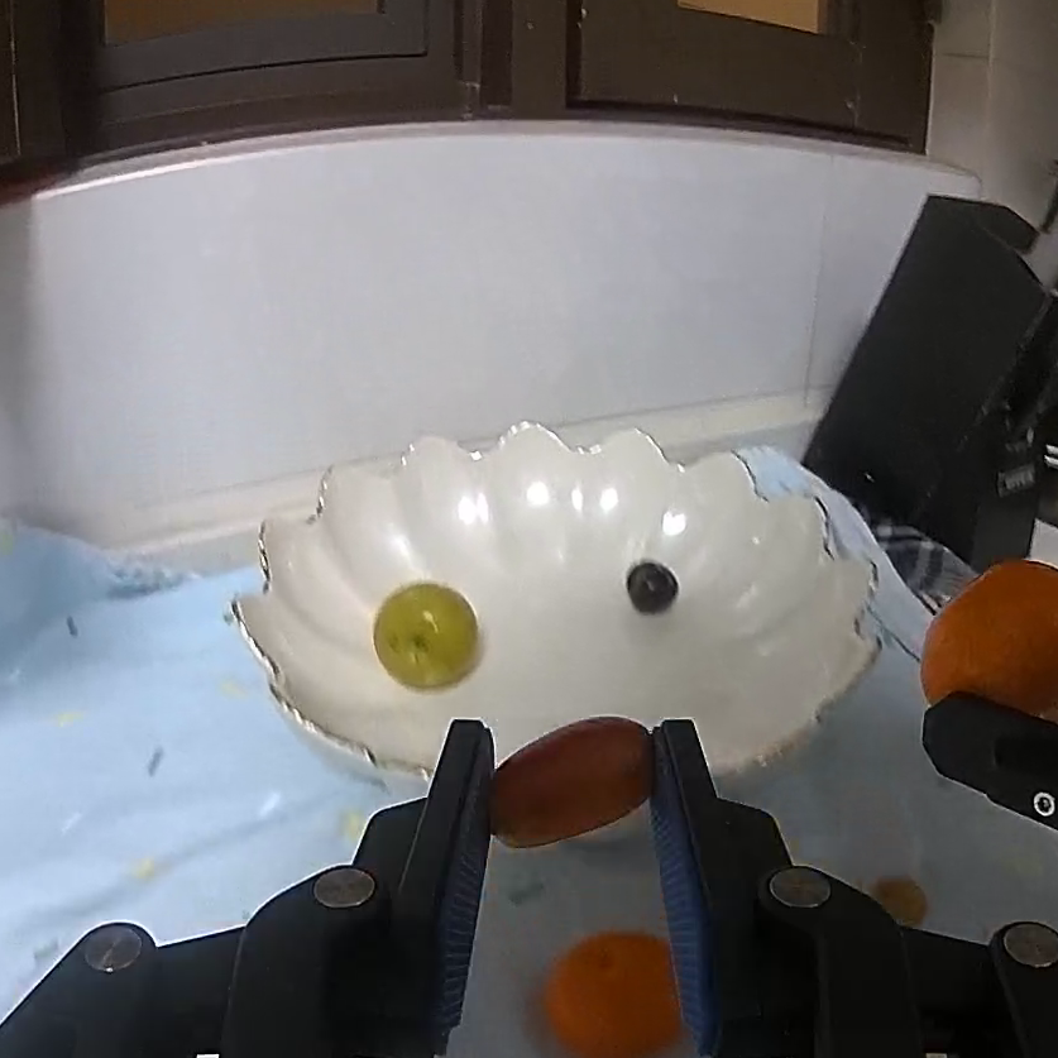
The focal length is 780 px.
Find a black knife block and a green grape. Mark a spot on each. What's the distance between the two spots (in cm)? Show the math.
Black knife block: pixel (927, 435), depth ≈ 44.9 cm
Green grape: pixel (427, 635), depth ≈ 33.6 cm
Gap across the image ≈ 30.7 cm
Depth gap = 44.9 - 33.6 = 11.3 cm
Distance = sqrt(gap across the image^2 + depth gap^2) = sqrt(30.7^2 + 11.3^2) = 32.7 cm
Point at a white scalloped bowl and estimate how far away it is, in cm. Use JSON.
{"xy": [532, 526], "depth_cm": 45.0}
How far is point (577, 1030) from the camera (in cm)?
19.9
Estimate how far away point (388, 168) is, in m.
0.369
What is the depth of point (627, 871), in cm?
27.6
